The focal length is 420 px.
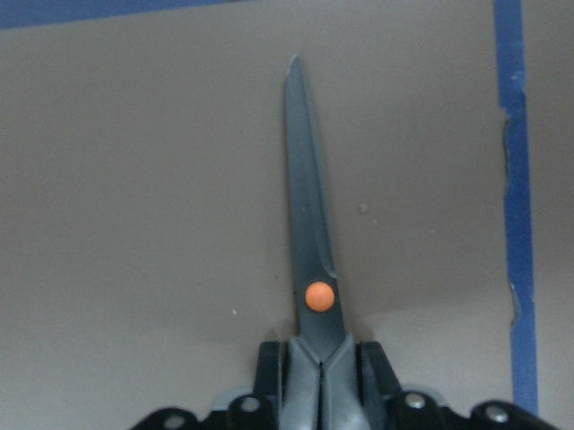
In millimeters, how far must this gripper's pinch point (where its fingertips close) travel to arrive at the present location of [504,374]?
72

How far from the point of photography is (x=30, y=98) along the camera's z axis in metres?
0.142

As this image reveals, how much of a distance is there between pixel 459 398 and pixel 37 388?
159 millimetres

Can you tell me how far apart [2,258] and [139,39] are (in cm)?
9.1

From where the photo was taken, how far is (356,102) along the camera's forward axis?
148 mm

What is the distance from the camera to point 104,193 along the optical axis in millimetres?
147

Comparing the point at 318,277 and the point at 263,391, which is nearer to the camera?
the point at 263,391

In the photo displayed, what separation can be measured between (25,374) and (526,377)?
18.9 centimetres

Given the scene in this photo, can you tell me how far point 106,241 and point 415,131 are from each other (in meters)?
0.118

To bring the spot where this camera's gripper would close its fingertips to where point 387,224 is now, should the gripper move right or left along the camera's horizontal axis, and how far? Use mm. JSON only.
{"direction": "right", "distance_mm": 24}

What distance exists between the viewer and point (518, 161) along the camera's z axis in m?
0.153

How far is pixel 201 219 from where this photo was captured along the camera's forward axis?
14.9 centimetres

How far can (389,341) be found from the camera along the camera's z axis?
0.157 metres

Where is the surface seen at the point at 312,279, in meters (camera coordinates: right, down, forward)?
(0.009, 0.022, 0.145)

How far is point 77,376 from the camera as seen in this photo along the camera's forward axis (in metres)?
0.153

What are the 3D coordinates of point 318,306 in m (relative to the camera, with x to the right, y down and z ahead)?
(0.011, 0.031, 0.144)

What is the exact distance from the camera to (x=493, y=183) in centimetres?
15.3

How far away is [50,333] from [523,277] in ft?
0.579

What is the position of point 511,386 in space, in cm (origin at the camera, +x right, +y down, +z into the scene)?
(8.7, 6.6, 16.2)

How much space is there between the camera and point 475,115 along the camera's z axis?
150 mm

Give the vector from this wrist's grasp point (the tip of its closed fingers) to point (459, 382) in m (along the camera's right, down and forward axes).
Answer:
(0.054, 0.006, 0.000)

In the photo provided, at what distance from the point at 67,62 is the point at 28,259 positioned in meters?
0.070

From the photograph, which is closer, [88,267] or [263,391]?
[263,391]
